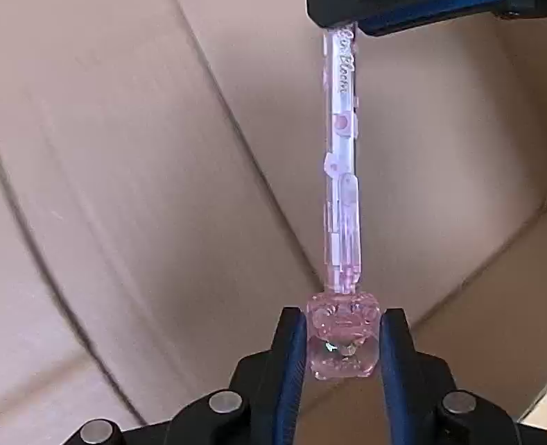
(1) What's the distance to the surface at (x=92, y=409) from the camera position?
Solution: It's roughly 174 mm from the lens.
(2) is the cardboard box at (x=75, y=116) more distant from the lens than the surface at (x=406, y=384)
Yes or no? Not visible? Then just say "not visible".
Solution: yes
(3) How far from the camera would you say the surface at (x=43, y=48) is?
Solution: That's 173 mm.
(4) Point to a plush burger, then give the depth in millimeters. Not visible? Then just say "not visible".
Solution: not visible
